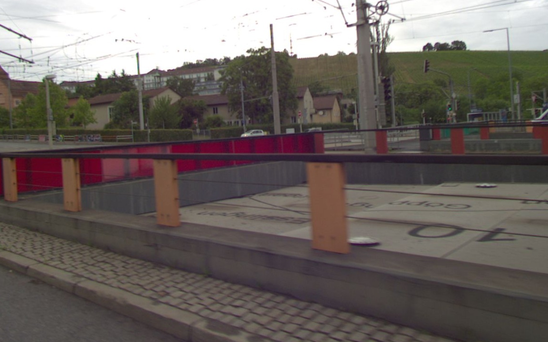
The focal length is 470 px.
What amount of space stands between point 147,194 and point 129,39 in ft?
45.7

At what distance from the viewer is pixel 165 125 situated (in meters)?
70.6

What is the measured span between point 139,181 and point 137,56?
6051 cm

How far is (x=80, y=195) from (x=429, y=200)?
6266mm

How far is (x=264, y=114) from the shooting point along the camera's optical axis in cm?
7802

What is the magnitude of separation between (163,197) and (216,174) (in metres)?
1.73

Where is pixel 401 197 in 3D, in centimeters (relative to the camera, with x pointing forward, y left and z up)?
(892, -234, -46)

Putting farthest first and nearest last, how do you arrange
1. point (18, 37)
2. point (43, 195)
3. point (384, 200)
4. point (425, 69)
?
point (425, 69), point (18, 37), point (384, 200), point (43, 195)

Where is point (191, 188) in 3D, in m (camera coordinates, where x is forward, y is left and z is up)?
(10.70, 1.87, -0.37)

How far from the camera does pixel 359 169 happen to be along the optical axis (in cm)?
1343

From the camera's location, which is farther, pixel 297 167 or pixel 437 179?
pixel 297 167

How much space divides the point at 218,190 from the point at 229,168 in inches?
25.3

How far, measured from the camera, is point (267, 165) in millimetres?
12807

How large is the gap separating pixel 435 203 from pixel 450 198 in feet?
1.40

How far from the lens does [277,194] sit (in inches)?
442

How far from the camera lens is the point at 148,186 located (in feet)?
32.3

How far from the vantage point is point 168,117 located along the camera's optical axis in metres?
69.9

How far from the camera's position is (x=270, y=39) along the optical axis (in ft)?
105

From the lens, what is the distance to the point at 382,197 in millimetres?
9663

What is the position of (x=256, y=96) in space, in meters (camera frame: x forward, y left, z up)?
(78.25, 2.93, 12.22)

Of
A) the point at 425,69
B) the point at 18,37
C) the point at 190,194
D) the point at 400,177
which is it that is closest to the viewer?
the point at 190,194

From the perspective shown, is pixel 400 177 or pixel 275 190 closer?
pixel 275 190
